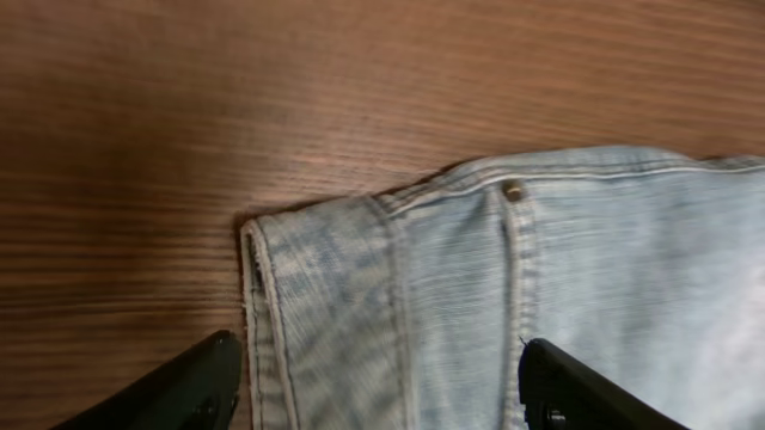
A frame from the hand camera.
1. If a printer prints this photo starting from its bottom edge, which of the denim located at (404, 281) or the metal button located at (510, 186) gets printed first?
The denim
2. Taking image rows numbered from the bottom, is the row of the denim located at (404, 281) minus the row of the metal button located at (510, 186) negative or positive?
Negative
